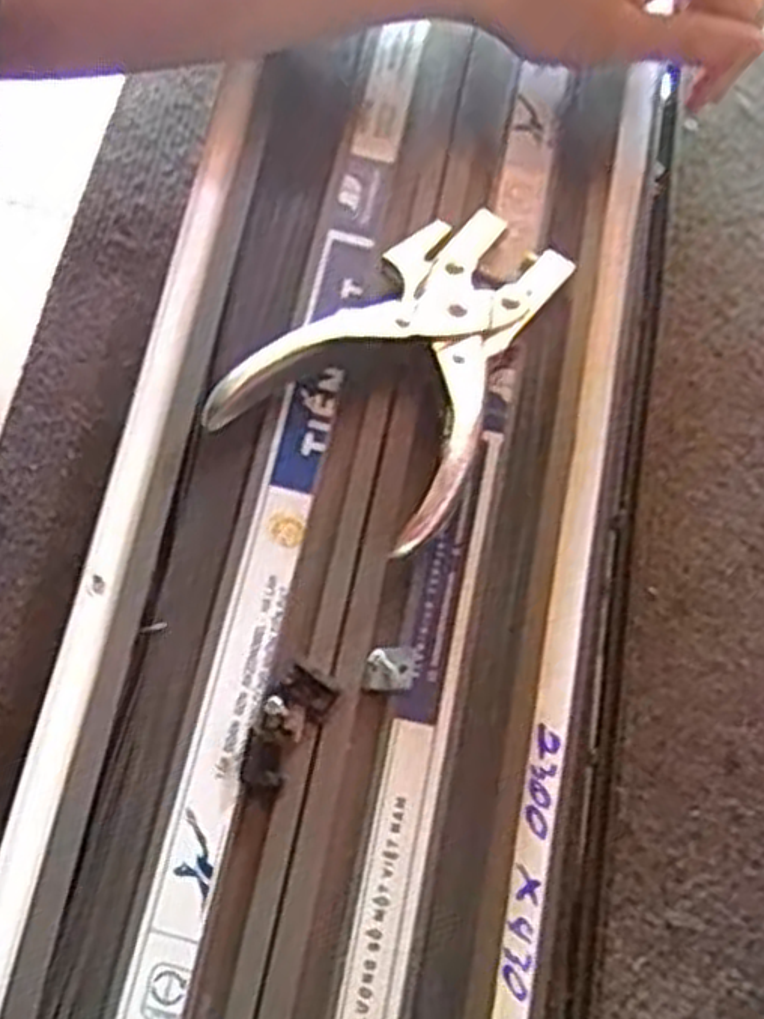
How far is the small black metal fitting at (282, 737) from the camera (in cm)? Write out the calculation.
Edges: (321, 672), (244, 791)
Physical span across the line of sight: about 4.9 cm
Span in pixels = sqrt((321 - 244)^2 + (791 - 672)^2) = 142 px
Focal length: about 1040 px
Distance = focal length * physical span / span in pixels = 1040 * 4.9 / 142 = 35.9 cm
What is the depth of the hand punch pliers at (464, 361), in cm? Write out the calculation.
Edges: (202, 426), (574, 264)
Physical span across the line of sight: about 16.1 cm
Span in pixels = sqrt((574 - 202)^2 + (426 - 264)^2) = 406 px
Distance = focal length * physical span / span in pixels = 1040 * 16.1 / 406 = 41.2 cm
